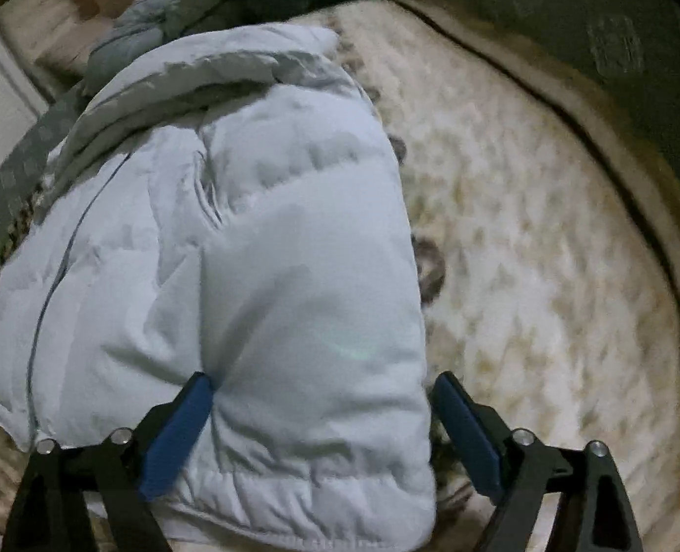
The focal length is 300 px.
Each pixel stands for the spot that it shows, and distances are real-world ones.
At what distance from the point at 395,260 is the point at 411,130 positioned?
0.151 metres

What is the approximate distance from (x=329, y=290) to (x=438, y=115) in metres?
0.190

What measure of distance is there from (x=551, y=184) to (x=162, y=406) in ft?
0.716

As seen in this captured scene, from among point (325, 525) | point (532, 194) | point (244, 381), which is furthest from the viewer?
point (532, 194)

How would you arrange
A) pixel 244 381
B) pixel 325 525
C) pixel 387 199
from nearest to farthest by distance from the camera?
pixel 325 525, pixel 244 381, pixel 387 199

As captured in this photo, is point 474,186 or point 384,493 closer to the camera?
point 384,493

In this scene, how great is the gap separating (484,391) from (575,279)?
0.073 metres

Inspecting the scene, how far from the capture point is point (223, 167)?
154 mm

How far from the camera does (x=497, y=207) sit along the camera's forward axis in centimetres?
14.9

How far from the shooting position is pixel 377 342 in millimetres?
86

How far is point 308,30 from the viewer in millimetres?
258

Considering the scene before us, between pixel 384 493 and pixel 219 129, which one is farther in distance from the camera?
pixel 219 129

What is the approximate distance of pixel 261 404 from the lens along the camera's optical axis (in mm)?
86

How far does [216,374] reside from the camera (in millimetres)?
101

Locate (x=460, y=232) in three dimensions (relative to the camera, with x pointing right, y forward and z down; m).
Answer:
(0.063, 0.148, -0.023)

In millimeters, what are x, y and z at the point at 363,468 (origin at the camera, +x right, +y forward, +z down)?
(7, 69, 51)

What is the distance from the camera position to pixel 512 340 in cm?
11.4

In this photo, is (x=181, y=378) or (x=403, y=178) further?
(x=403, y=178)

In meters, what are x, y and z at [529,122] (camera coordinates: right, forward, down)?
(0.142, 0.173, -0.116)

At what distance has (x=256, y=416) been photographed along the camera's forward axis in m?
0.085

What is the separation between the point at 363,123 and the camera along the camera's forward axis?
144 mm

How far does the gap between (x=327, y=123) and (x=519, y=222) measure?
0.368 ft

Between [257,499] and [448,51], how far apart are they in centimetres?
42.4
